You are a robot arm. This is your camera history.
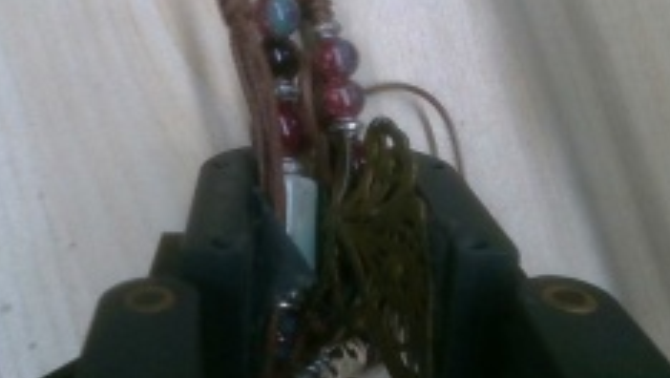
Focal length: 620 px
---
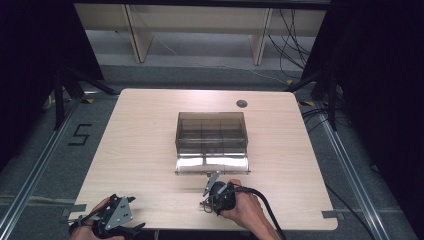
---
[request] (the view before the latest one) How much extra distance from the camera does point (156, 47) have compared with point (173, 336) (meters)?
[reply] 0.045 m
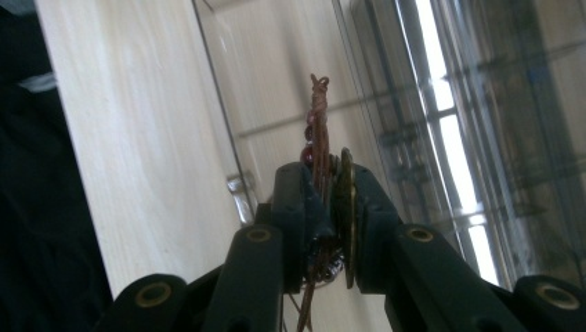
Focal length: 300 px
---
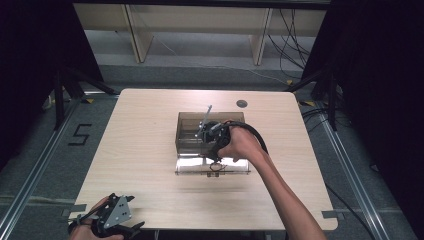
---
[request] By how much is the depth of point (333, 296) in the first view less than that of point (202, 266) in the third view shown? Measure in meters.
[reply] 0.143 m
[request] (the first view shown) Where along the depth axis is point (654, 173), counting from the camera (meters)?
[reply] 0.120 m
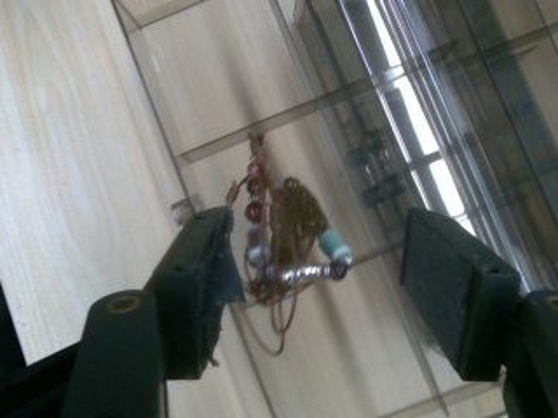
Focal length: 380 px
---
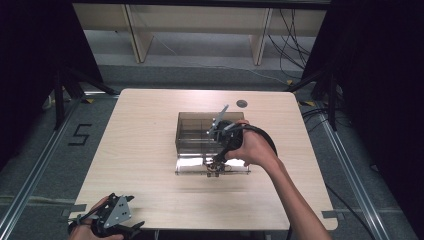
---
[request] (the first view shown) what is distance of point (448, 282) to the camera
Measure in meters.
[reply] 0.076 m
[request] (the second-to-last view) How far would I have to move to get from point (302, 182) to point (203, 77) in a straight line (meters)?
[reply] 0.091 m
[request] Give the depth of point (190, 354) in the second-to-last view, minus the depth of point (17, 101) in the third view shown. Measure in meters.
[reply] -0.221 m
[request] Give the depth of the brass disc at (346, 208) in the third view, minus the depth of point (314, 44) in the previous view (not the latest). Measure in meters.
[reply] -0.154 m
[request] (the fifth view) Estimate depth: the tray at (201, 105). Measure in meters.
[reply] 0.239 m
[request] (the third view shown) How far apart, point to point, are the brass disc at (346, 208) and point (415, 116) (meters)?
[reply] 0.161 m
